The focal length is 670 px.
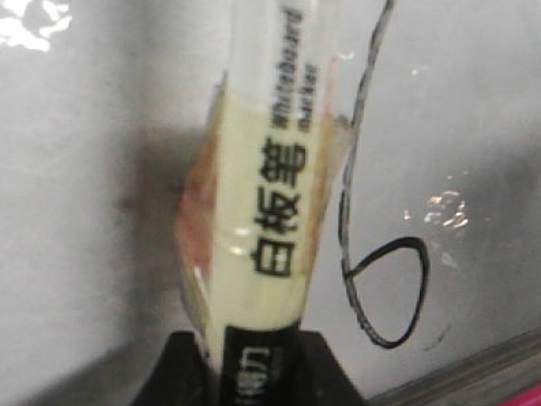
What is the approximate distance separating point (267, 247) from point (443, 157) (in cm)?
8.8

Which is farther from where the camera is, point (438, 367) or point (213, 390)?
point (438, 367)

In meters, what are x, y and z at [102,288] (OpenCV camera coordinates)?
(-0.029, 0.015, 0.117)

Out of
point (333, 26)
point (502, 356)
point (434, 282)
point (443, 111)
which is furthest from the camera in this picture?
point (502, 356)

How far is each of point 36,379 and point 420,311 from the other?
10.6 cm

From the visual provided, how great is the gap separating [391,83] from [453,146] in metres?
0.03

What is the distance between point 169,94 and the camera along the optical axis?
0.11 m

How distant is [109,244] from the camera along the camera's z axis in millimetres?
114

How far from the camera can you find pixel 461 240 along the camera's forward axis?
18.4 cm

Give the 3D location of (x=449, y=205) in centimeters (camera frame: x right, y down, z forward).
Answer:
(4.5, 0.0, 17.3)

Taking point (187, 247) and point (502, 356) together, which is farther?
point (502, 356)

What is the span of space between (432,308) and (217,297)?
0.11m

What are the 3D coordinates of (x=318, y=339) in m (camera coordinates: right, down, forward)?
(0.008, 0.023, 0.111)

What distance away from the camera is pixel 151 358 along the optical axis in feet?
0.43

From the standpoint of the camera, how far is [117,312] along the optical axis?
0.398ft

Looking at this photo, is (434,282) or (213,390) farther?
(434,282)

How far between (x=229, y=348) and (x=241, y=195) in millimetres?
22

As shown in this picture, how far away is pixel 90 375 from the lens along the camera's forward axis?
0.404 ft

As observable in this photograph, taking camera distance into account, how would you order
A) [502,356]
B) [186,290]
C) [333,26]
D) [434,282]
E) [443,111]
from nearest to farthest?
1. [333,26]
2. [186,290]
3. [443,111]
4. [434,282]
5. [502,356]

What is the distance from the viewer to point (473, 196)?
179 millimetres

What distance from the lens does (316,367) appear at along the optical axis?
3.92 inches

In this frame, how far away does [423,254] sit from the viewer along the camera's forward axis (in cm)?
17.5

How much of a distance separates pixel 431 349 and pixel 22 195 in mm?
134
